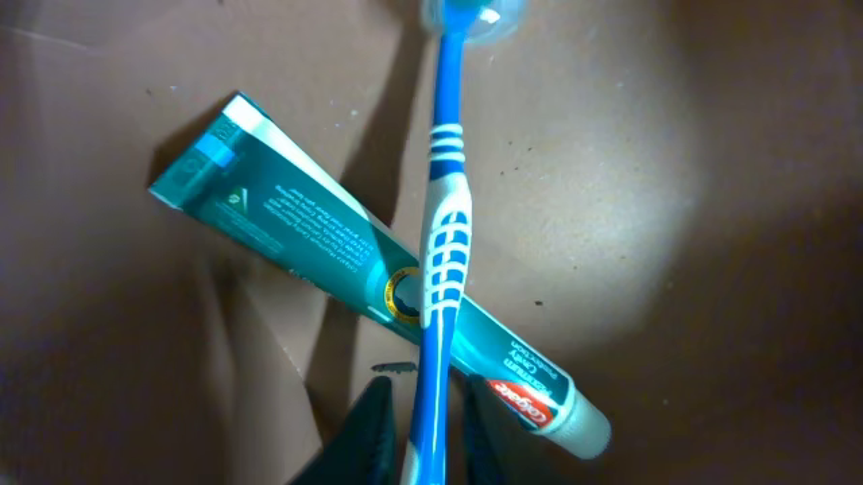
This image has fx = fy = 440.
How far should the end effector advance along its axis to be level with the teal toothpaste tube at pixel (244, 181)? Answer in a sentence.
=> Ignoring sideways offset, the teal toothpaste tube at pixel (244, 181) is ahead of the fingertips along the gripper's pointing direction by 0.040 m.
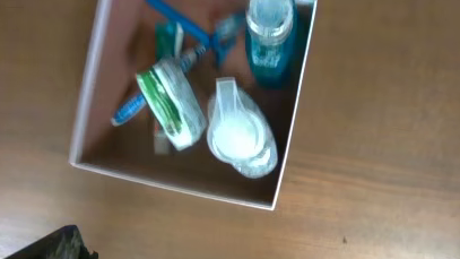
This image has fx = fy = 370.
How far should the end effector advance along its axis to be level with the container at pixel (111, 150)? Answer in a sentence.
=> Ignoring sideways offset, the container at pixel (111, 150) is ahead of the fingertips along the gripper's pointing direction by 0.280 m.
